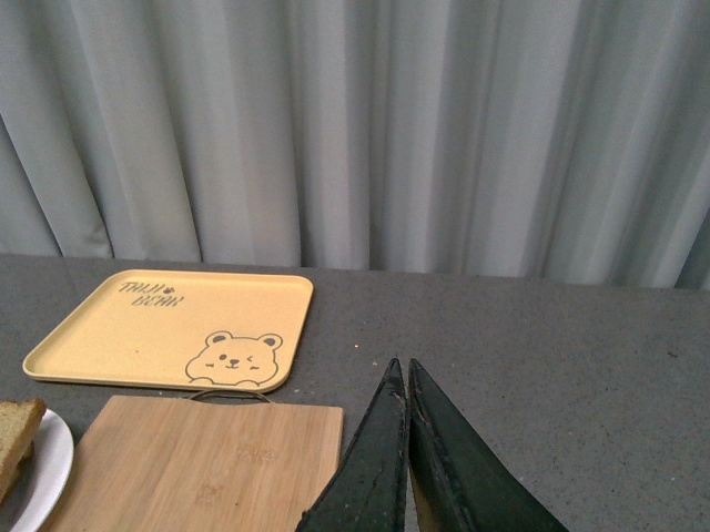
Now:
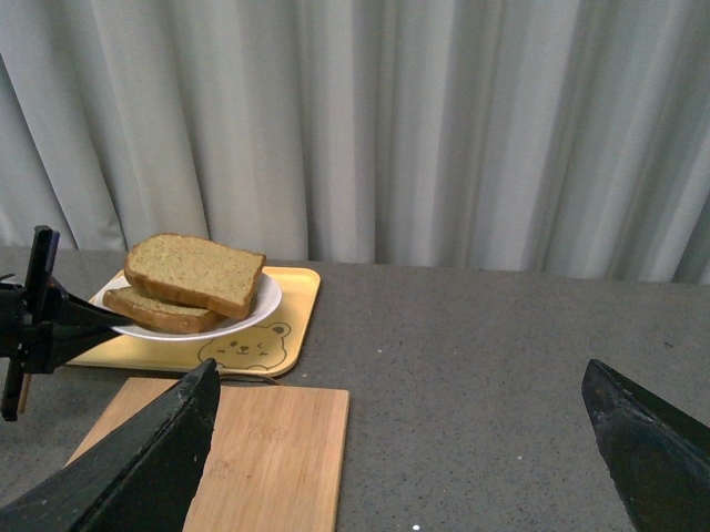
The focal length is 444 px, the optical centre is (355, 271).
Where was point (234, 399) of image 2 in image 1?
[223, 418]
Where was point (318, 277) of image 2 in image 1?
[311, 285]
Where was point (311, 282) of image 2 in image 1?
[303, 290]
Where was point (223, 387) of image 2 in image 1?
[211, 405]
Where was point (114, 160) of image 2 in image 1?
[99, 164]
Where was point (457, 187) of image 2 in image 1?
[454, 192]
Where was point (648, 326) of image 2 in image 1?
[650, 335]
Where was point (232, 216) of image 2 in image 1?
[222, 222]
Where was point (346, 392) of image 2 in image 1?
[340, 410]
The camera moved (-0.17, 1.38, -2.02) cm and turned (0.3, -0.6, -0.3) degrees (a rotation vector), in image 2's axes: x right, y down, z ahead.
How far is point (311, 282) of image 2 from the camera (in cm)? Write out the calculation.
Match in image 1: (303, 290)
Lens distortion: small
With the camera's turn undone = (303, 290) rotated by (-0.3, 0.6, 0.3) degrees = (308, 292)
Parallax in y = 292 - 282 = 10 px
Pixels from centre = 292 - 271 = 21 px
Depth = (focal length * move down - pixels from centre * move ahead) / parallax = (444 * 1.38 - 21 * (-2.02)) / 10 = (612.72 - (-42.42)) / 10 = 655.14 / 10 = 65.5 cm
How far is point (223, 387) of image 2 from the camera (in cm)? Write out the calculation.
Match in image 1: (211, 405)
Lens distortion: small
With the camera's turn undone = (211, 405) rotated by (-0.3, 0.6, 0.3) degrees = (215, 406)
Parallax in y = 406 - 387 = 19 px
Pixels from centre = 406 - 271 = 135 px
Depth = (focal length * move down - pixels from centre * move ahead) / parallax = (444 * 1.38 - 135 * (-2.02)) / 19 = (612.72 - (-272.7)) / 19 = 885.42 / 19 = 46.6 cm
